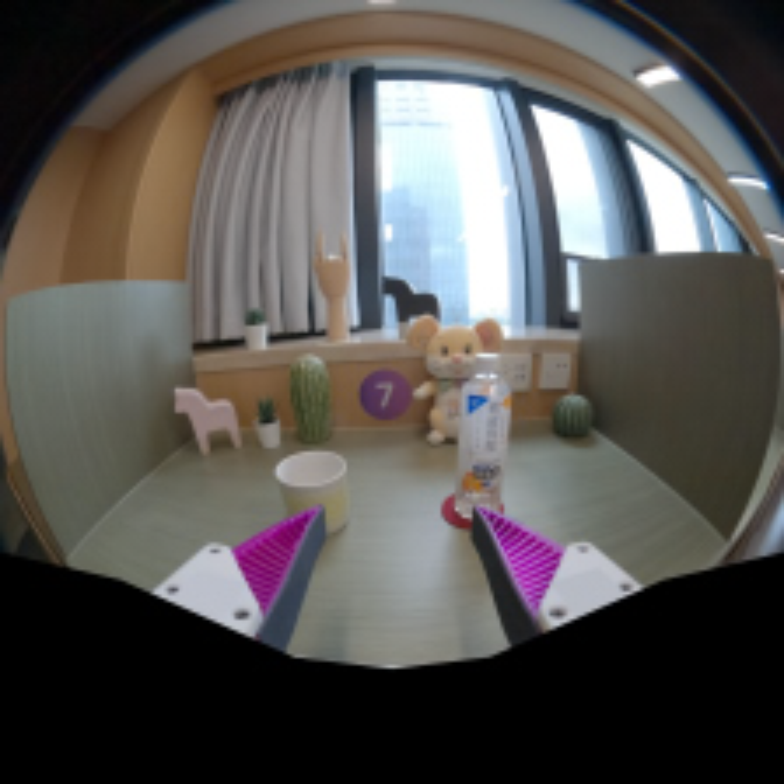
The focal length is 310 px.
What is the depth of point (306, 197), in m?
0.854
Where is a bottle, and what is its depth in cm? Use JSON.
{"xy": [484, 404], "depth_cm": 33.0}
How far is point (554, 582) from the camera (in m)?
0.072
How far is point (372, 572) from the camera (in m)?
0.298
